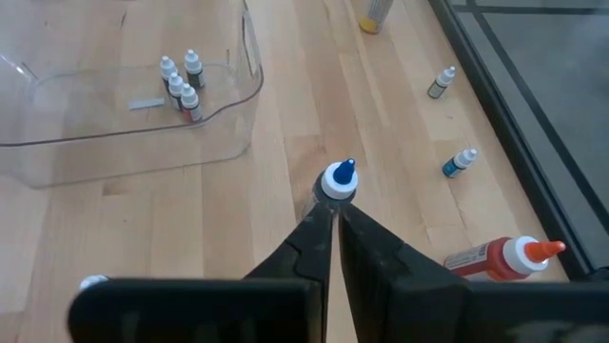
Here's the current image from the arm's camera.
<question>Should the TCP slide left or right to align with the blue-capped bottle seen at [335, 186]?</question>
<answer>right</answer>
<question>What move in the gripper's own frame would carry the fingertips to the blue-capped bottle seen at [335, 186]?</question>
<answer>right: 0.013 m; down: 0.038 m; forward: 0.122 m</answer>
